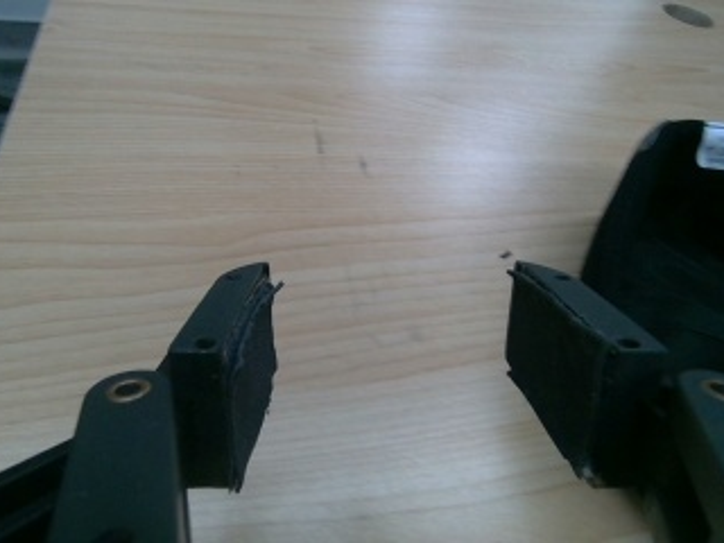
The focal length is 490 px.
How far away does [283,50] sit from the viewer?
0.312 metres

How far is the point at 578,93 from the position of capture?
1.127 ft

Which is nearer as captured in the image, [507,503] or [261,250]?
[507,503]

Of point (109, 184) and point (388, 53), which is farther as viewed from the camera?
point (388, 53)

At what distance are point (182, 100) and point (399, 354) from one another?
183 mm

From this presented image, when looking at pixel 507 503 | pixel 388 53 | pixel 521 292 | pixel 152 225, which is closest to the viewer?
pixel 521 292

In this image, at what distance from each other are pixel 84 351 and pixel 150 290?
3.2 centimetres

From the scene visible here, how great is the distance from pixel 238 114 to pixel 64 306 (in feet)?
0.455

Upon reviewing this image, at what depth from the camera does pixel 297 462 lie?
0.504 feet

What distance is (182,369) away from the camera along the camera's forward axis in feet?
0.228

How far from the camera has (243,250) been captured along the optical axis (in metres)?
0.203

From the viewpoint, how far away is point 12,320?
0.165 meters

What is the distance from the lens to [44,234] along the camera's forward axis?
191 millimetres

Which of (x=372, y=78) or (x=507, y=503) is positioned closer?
(x=507, y=503)

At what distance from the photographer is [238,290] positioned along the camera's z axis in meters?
0.088

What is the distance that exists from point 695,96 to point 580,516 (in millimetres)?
347

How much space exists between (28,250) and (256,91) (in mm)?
150

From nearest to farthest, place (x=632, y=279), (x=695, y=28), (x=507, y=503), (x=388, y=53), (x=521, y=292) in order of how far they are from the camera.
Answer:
1. (x=521, y=292)
2. (x=507, y=503)
3. (x=632, y=279)
4. (x=388, y=53)
5. (x=695, y=28)

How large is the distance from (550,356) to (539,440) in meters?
0.101

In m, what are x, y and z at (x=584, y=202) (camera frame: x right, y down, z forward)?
(0.118, -0.037, 0.265)

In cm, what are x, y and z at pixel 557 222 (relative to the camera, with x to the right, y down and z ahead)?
(9.8, -2.4, 25.0)

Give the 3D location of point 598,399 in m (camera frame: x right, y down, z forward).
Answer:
(0.035, 0.019, 0.074)

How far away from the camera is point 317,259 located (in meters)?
0.208
